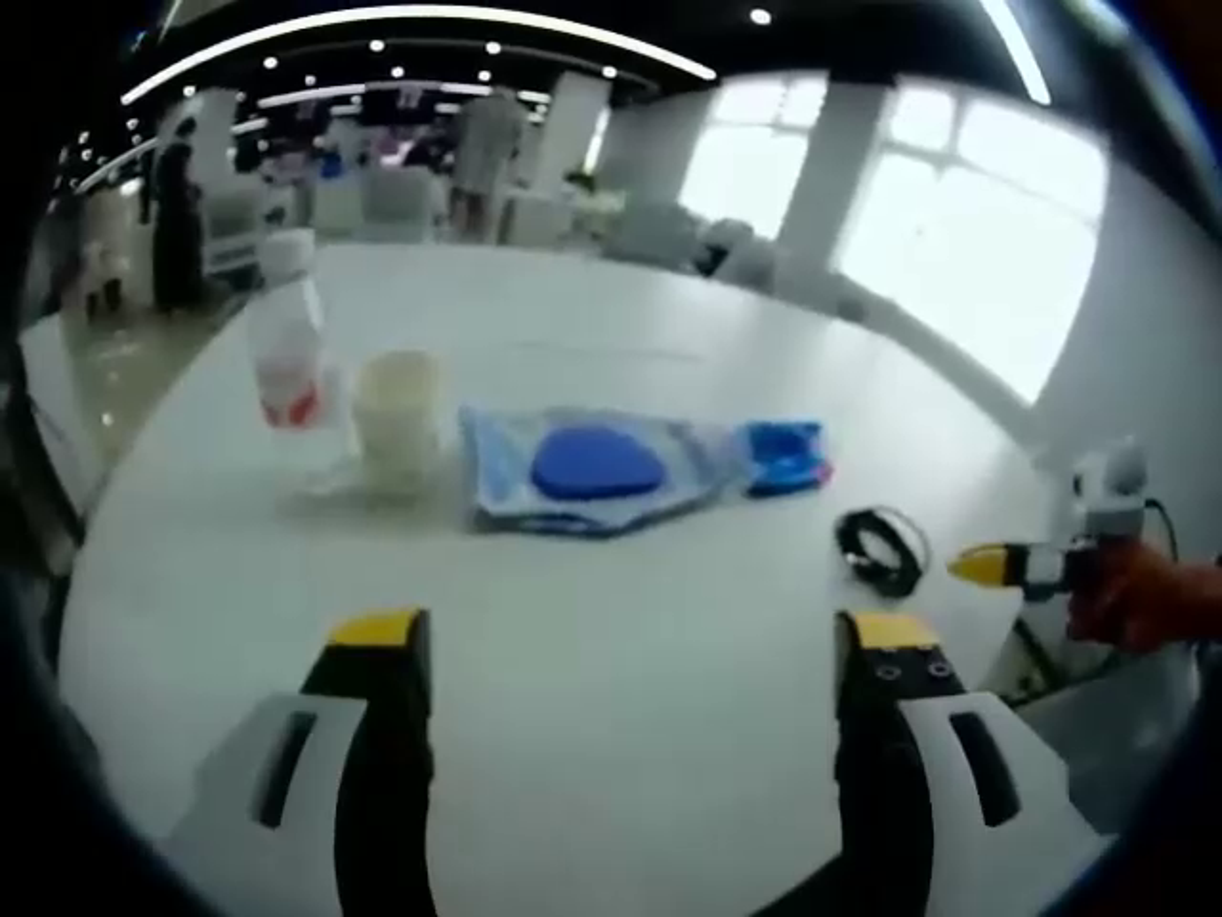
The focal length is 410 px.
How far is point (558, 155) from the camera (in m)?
4.22
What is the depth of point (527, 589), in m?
0.23
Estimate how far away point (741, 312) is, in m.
0.97
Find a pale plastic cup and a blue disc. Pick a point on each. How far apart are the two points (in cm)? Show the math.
Pale plastic cup: pixel (401, 381), depth: about 23.1 cm
Blue disc: pixel (583, 463), depth: about 31.6 cm
Gap in the image plane: about 12.4 cm
Depth gap = 31.6 - 23.1 = 8.5 cm
Total distance = sqrt(gap in the image plane^2 + depth gap^2) = sqrt(12.4^2 + 8.5^2) = 15.0 cm
